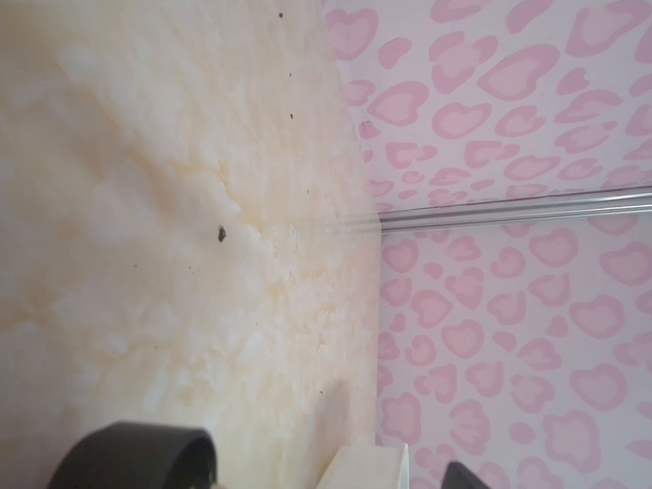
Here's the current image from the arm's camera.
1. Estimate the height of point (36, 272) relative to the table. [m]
approximately 0.000 m
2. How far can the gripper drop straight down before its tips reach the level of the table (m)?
approximately 0.045 m
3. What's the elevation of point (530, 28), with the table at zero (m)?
approximately 0.185 m
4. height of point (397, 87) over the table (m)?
approximately 0.054 m
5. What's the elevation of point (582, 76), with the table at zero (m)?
approximately 0.253 m
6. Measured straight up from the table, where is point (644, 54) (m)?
approximately 0.302 m
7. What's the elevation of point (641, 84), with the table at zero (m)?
approximately 0.318 m
